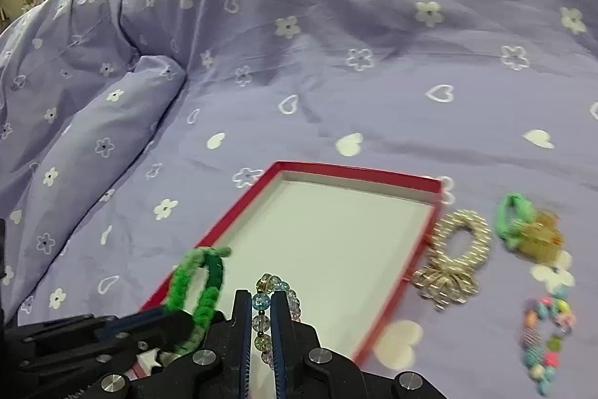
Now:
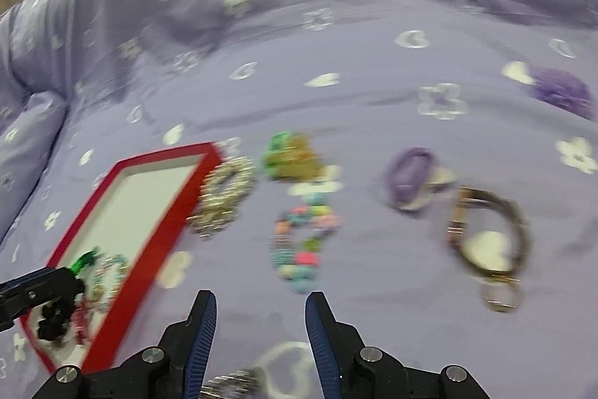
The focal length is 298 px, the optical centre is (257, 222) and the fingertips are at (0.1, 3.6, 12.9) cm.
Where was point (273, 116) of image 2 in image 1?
[489, 165]
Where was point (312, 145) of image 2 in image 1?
[557, 226]
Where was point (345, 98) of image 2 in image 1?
[562, 170]
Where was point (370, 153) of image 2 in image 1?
[594, 247]
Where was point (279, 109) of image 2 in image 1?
[496, 158]
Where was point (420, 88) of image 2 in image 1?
out of view
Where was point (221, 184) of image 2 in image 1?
[450, 239]
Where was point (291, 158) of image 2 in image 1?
[544, 238]
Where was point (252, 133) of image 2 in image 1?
[466, 178]
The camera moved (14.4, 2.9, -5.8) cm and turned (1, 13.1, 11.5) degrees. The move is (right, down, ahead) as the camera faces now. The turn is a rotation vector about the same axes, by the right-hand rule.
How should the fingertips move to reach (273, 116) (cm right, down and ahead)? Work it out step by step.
In image 1: (489, 165)
Lens distortion: too large to triangulate
Estimated depth: about 32.4 cm
Right of the camera: about 1.8 cm
Down from the camera: about -12.1 cm
From the fingertips = (right, down, depth) - fingertips = (1.8, -12.1, 32.4) - (0.1, 3.6, 12.9) = (1.7, -15.7, 19.5) cm
If I closed now, would that point be between the fingertips? no
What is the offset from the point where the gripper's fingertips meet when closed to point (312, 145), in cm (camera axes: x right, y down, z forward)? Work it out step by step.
In image 1: (557, 226)
Lens distortion: too large to triangulate
Estimated depth: about 27.0 cm
Right of the camera: about 5.1 cm
Down from the camera: about -7.2 cm
From the fingertips = (right, down, depth) - fingertips = (5.1, -7.2, 27.0) - (0.1, 3.6, 12.9) = (5.0, -10.8, 14.1) cm
If I closed now, would that point be between the fingertips? no
